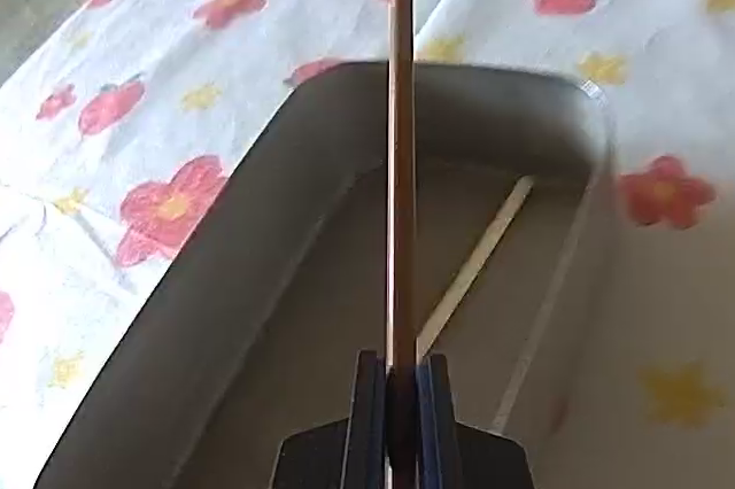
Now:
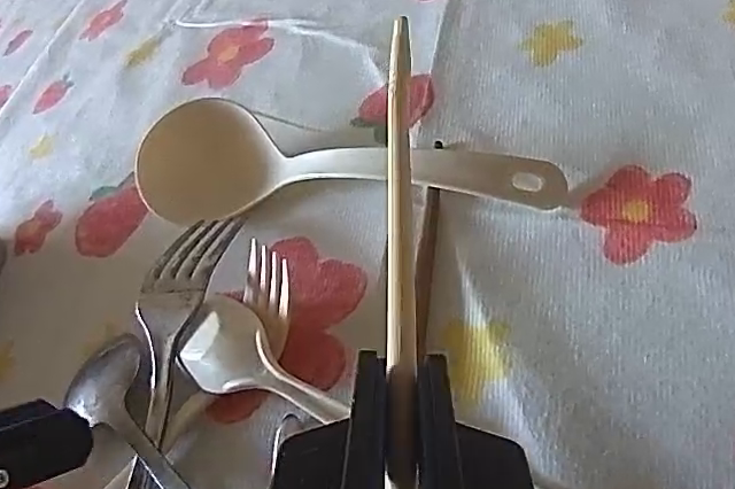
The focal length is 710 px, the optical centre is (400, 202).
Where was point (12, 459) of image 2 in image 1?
moved
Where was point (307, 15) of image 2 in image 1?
out of view
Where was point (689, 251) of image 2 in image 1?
out of view
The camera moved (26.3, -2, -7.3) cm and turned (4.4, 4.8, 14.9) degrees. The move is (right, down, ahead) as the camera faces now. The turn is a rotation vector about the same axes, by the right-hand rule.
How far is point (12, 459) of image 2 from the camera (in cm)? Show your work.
Match in image 1: it moved, so can't triangulate
Depth by eye: about 16.3 cm
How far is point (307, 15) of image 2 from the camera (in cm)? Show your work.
Match in image 1: out of view, so can't triangulate
Depth by eye: about 35.5 cm
